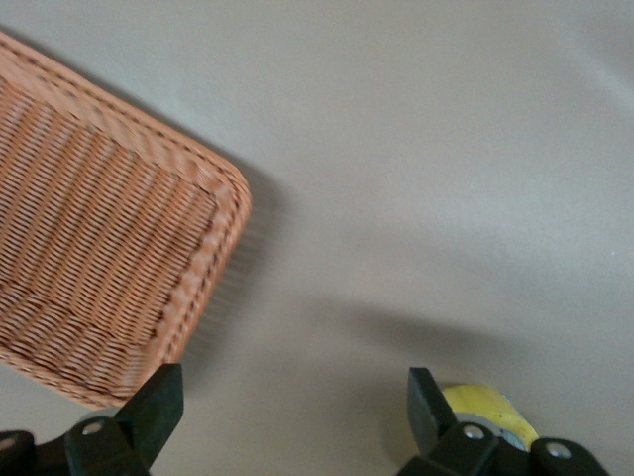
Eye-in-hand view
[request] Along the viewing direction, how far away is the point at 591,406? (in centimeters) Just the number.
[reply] 39.5
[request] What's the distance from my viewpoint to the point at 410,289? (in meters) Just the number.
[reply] 0.379
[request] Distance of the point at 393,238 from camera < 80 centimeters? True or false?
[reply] true
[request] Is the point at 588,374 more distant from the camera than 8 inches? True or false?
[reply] true
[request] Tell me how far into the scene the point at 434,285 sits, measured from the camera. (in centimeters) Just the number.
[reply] 37.8
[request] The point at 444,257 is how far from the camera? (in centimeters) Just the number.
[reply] 37.4
